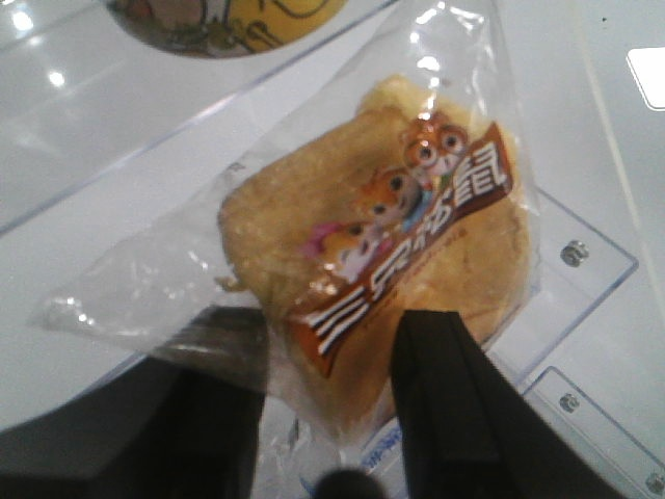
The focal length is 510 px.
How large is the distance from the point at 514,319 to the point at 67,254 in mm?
268

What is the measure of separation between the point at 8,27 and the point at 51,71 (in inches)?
3.12

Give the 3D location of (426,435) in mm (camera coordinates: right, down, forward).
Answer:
(15, 33, 82)

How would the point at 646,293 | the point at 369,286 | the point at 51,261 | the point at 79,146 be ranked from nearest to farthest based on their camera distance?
the point at 369,286
the point at 646,293
the point at 51,261
the point at 79,146

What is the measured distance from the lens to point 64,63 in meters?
0.41

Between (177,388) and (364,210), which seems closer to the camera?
(177,388)

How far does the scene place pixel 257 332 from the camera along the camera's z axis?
10.1cm

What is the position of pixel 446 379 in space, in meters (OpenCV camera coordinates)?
(0.019, 0.026, 0.088)

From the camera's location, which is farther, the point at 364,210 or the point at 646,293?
the point at 646,293

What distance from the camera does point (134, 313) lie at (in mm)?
263

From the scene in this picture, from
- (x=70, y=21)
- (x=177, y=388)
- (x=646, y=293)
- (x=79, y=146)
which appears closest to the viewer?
(x=177, y=388)

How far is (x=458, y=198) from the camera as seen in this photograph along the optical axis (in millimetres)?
123

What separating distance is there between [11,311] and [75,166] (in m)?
0.11

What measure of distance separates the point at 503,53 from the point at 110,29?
0.32 m

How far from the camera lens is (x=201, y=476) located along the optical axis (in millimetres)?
80

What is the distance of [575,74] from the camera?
1.244ft

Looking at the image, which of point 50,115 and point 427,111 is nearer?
point 427,111

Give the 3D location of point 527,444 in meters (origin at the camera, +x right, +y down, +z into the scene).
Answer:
(0.028, 0.031, 0.074)

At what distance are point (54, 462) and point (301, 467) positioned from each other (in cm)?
20.1

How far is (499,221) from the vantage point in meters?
0.14

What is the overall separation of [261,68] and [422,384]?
0.35m

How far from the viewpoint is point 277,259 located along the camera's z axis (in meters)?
0.11

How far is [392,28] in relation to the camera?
40.6 cm
